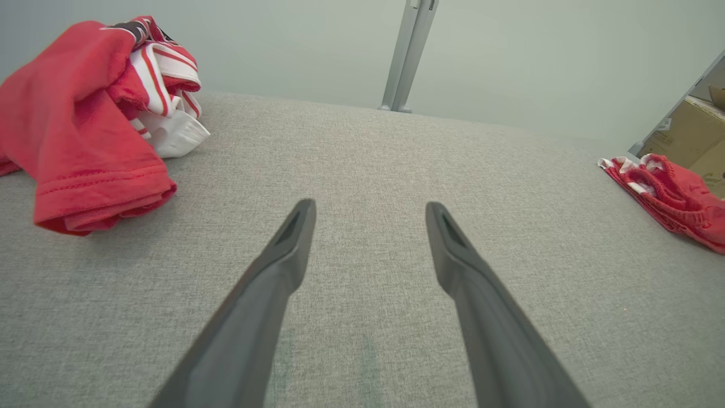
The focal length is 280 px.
i need the depth for the point at column 497, row 245
Tell me briefly.
Answer:
22.5 cm or so.
Which has the lower depth value, the point at column 122, row 158 or the point at column 543, row 24? Tell me briefly.
Answer:
Going with the point at column 122, row 158.
Which is closer: the point at column 486, row 108, the point at column 560, row 347? Tell me briefly.
Answer:
Going with the point at column 560, row 347.
I want to know how far the point at column 637, row 90 is from the camera. Tell me briefly.
Answer:
Close to 73.6 cm.
Say the depth of the point at column 333, row 307. Tell me briefly.
Answer:
16.3 cm from the camera.
